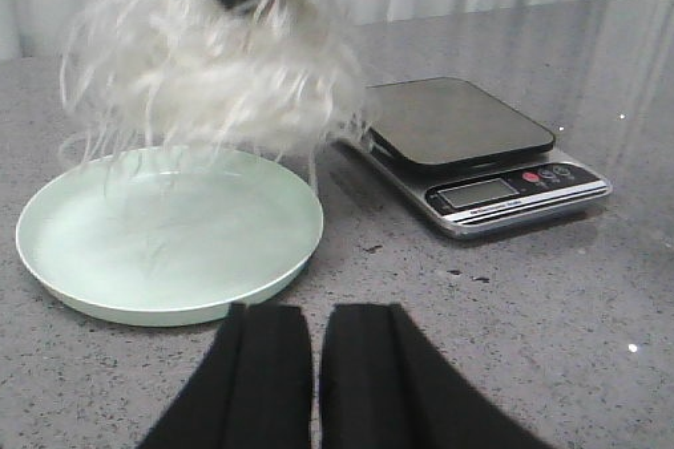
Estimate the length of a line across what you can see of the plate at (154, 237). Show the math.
Actual size: about 17.6 cm
Opposite edges: (16, 237), (319, 237)
Size in the image = 319 - 16 = 303 px
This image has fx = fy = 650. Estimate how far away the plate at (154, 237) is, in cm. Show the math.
Depth = focal length * actual size / size in the image = 650 * 17.6 / 303 = 37.8 cm
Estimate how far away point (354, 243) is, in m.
0.42
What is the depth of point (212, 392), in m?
0.09
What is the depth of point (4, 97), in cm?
59.2
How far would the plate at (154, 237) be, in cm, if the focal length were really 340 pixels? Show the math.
Depth = focal length * actual size / size in the image = 340 * 17.6 / 303 = 19.7 cm
